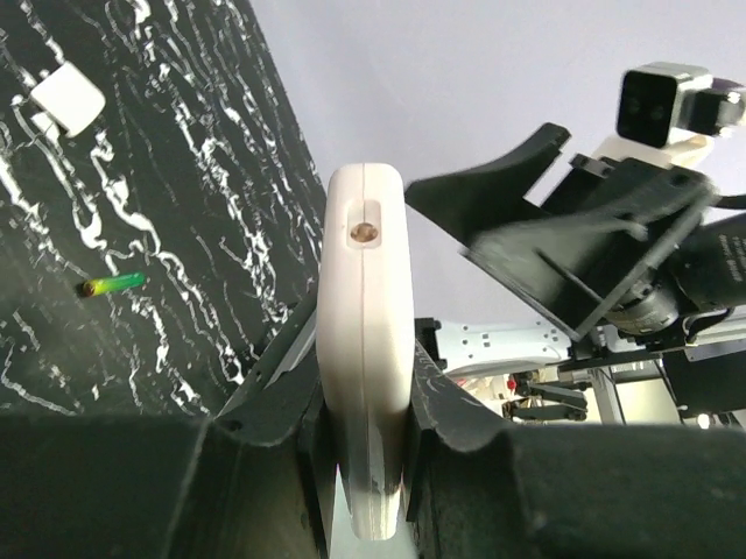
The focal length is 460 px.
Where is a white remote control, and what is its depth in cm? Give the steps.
Pixel: (368, 349)
Opposite edges: (316, 351), (414, 351)
Apparent size = 414 - 316 = 98 px
Actual size ≈ 1.6 cm
Depth = focal length × actual size / apparent size = 460 × 1.6 / 98 = 7.5 cm
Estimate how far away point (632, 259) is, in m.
0.229
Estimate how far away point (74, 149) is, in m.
0.317
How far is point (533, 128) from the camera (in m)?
0.692
